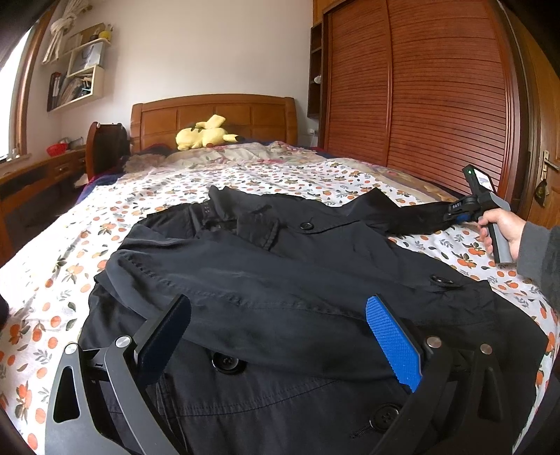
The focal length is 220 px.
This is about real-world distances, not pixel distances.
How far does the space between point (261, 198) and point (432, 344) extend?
0.45 metres

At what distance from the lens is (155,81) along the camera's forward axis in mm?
1290

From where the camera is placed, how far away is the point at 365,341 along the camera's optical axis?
0.508 ft

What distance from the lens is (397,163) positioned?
97.3 cm

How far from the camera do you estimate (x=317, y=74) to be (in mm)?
1625

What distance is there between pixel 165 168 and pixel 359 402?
1.31 m

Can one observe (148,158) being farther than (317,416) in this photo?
Yes

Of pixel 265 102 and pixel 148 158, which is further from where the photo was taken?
pixel 265 102

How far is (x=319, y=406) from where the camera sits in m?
0.11

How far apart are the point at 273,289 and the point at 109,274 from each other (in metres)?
0.21

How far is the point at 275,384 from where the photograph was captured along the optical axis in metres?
0.13

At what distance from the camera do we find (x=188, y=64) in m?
1.32

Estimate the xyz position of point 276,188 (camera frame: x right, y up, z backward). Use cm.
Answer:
(-0.6, 14.6, -65.7)

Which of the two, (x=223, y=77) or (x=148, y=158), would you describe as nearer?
(x=148, y=158)

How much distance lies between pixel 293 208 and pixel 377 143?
3.181 feet

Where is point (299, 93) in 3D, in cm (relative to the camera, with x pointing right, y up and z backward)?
(20.7, 139.8, -178.5)

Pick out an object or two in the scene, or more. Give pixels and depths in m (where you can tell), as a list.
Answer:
- bed [70,245]
- black coat [280,273]: 0.258 m

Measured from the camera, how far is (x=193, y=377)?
0.13 metres
